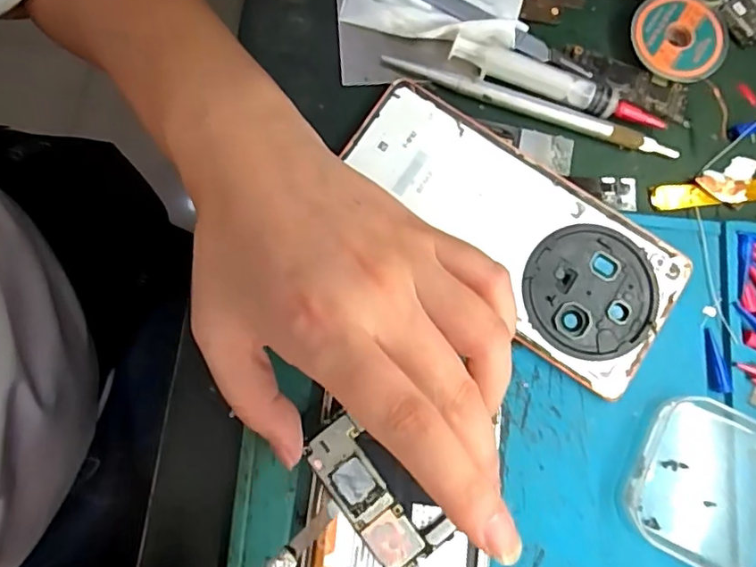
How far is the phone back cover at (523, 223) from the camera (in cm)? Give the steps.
Edges: (351, 137), (656, 334)
Real size across the line of sight ≈ 16.4 cm
Size in the image = √((656 - 351)² + (334 - 137)²) = 363 px
Focal length ≈ 560 px
Depth = focal length × real size / size in the image = 560 × 16.4 / 363 = 25.3 cm
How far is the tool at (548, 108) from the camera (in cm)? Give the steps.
Edges: (382, 58), (679, 155)
Real size across the line of sight ≈ 14.8 cm
Size in the image = √((679 - 382)² + (155 - 58)²) = 312 px
Depth = focal length × real size / size in the image = 560 × 14.8 / 312 = 26.6 cm
